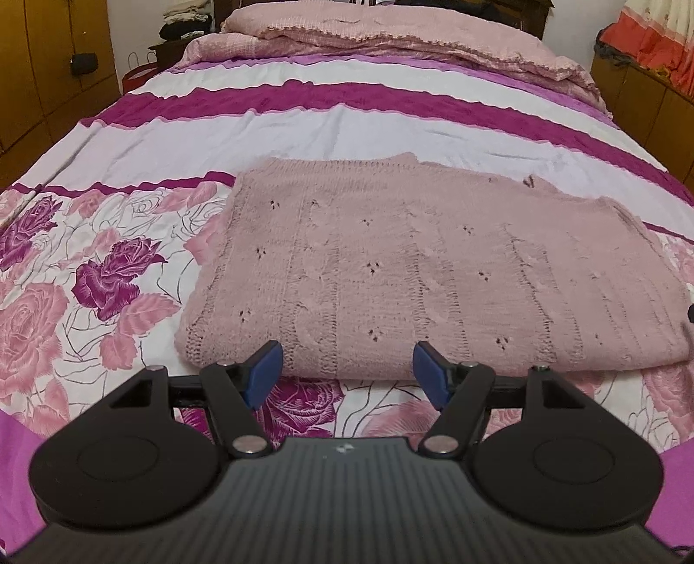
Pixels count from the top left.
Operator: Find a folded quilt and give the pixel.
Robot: column 390, row 34
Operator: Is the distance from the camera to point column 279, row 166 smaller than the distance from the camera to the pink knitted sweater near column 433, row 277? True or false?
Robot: false
